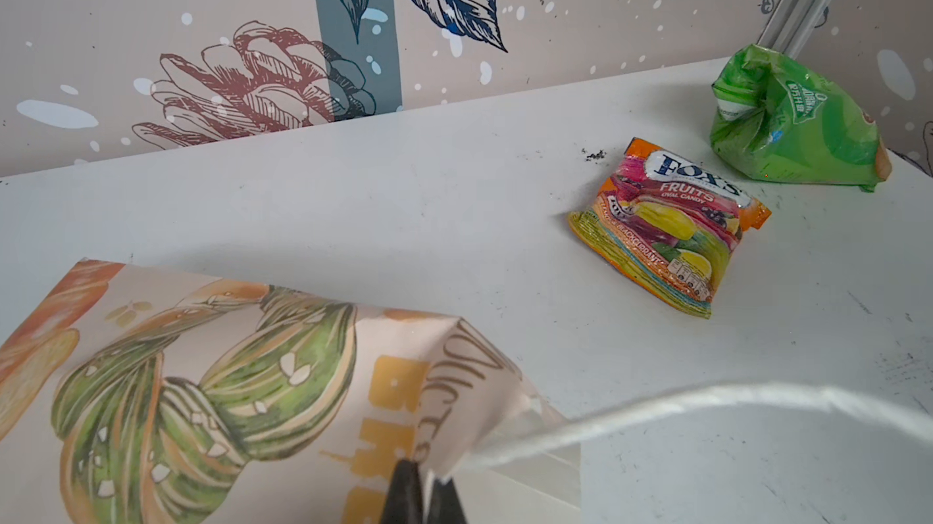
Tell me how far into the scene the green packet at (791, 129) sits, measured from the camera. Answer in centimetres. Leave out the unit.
40.4
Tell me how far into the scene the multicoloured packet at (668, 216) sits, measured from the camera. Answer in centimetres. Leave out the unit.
38.2
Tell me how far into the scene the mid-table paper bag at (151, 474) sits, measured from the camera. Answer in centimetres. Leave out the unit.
12.9
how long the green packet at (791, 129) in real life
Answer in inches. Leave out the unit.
7.7
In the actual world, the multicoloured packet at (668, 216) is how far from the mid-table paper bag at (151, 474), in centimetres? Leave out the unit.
39.4
